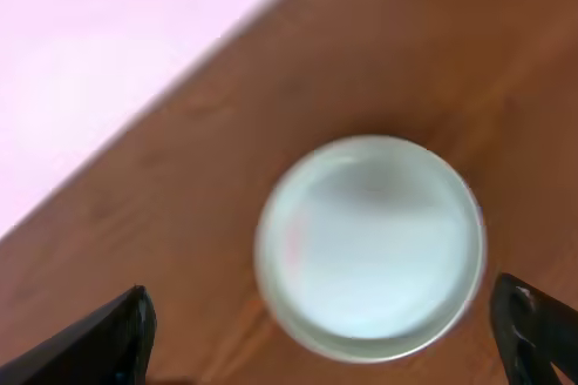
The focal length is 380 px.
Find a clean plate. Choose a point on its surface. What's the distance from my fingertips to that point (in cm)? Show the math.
Where the fingertips would meet: pixel (310, 312), depth ≈ 9.5 cm
Clean plate: pixel (372, 248), depth ≈ 32.1 cm
Ahead = object depth - fingertip depth = 32.1 - 9.5 = 22.6 cm
Right of the fingertips ≈ 5.2 cm
Down from the fingertips ≈ 2.9 cm
Straight-line distance = √(ahead² + right² + down²) = √(22.6² + 5.2² + 2.9²) = 23.4 cm
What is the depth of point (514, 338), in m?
0.08
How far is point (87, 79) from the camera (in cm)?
44.4
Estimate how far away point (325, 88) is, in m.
0.42
